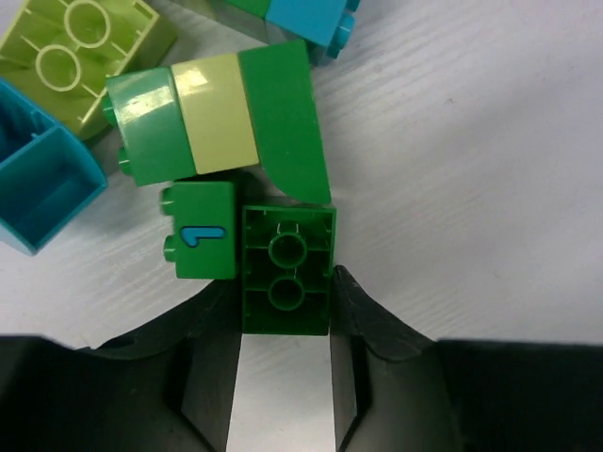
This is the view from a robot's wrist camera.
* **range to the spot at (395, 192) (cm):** 14
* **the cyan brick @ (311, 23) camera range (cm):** 10
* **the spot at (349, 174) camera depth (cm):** 14
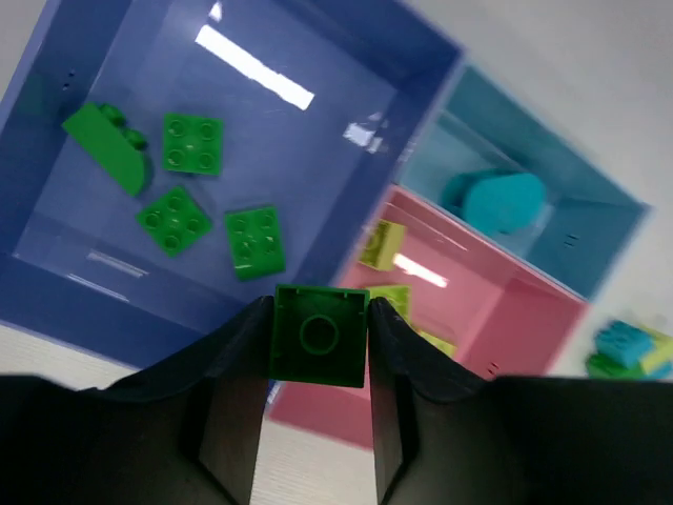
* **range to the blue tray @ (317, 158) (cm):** 27
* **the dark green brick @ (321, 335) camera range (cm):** 14
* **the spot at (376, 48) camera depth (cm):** 26
